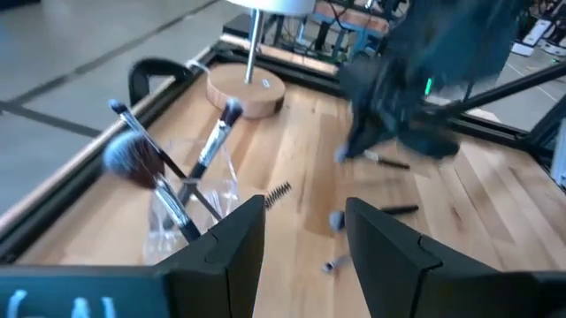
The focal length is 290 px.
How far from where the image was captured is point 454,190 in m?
0.469

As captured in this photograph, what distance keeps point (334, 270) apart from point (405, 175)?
0.237 meters

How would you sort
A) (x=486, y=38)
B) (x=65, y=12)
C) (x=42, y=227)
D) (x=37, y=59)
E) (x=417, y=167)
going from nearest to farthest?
(x=486, y=38)
(x=42, y=227)
(x=417, y=167)
(x=37, y=59)
(x=65, y=12)

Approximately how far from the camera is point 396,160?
1.628 feet

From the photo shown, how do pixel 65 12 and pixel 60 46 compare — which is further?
pixel 65 12

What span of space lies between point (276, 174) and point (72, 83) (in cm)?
206.9

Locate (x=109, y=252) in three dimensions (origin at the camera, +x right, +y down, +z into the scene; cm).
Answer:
(-16.4, 8.4, 26.5)

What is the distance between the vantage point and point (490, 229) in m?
0.415

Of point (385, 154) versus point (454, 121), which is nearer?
point (385, 154)

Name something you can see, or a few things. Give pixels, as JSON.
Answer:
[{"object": "clear holder", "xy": [190, 210]}]

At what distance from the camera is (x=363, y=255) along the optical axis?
0.090 m

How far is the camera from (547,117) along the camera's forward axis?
1.969ft

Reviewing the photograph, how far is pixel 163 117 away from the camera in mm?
434

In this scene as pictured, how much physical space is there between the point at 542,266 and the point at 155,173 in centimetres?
49.3

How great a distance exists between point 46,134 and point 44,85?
0.533m

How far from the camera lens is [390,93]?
296 mm

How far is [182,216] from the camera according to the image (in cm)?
23.4

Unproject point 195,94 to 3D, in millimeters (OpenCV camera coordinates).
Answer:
(-160, -120, 508)
